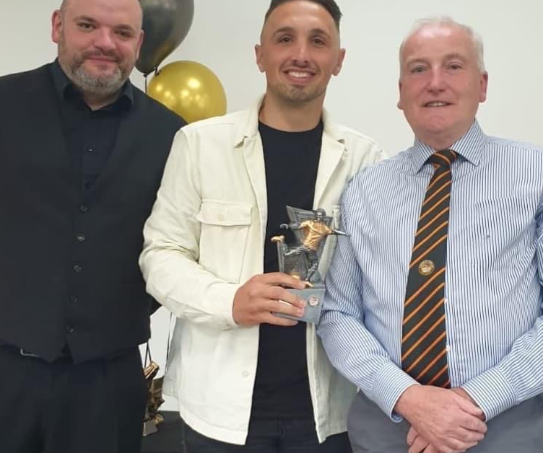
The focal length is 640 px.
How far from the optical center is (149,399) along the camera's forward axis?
2317 mm

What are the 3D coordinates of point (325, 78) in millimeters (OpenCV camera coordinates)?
(135, -371, 1588)

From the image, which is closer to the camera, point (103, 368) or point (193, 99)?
point (103, 368)

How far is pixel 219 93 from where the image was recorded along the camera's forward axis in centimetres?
244

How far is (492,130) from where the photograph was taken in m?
2.62

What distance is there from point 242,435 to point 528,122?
5.88 ft

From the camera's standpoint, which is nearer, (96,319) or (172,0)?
(96,319)

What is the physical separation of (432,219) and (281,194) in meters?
0.39

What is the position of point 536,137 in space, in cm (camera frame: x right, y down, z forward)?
(107, -36, 256)

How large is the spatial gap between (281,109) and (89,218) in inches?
22.3

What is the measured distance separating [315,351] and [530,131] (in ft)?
5.08

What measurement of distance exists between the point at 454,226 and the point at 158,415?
1.46 metres

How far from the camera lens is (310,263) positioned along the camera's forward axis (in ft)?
4.61

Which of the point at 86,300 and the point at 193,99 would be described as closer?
the point at 86,300

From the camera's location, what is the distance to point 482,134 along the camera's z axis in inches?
58.5

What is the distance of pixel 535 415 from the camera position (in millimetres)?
1322

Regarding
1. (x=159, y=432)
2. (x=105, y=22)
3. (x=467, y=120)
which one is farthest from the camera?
(x=159, y=432)

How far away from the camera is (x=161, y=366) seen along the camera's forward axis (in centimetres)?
293

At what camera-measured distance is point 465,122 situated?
1428mm

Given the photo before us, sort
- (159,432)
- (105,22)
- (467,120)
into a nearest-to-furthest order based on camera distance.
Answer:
(467,120), (105,22), (159,432)

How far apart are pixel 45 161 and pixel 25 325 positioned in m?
0.42

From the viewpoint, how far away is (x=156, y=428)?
2316 mm

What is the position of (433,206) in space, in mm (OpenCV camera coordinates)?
(359, -44, 1408)
